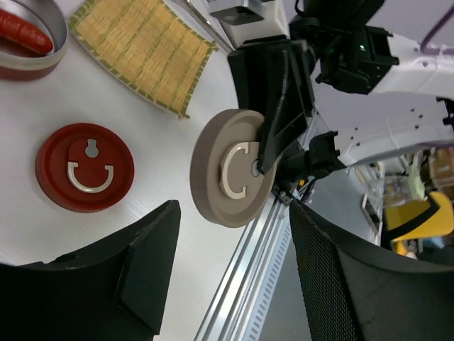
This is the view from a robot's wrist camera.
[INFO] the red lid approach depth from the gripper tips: 15cm
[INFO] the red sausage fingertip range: 35cm
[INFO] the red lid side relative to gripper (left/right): Left
